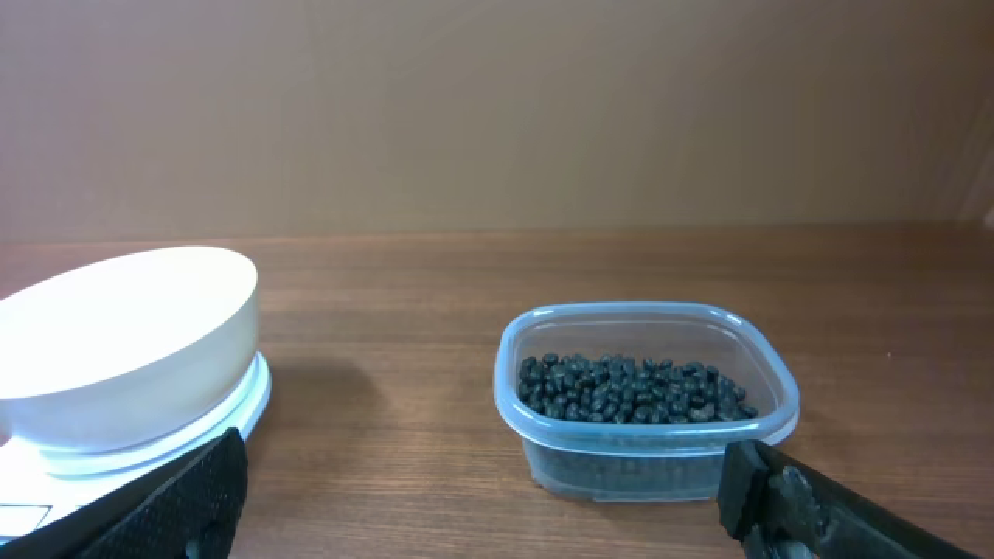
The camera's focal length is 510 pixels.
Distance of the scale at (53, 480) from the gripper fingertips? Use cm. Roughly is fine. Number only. 34
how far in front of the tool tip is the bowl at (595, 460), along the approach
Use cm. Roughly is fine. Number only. 13
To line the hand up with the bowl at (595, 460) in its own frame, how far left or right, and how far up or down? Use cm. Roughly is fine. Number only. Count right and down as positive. (+5, +12)
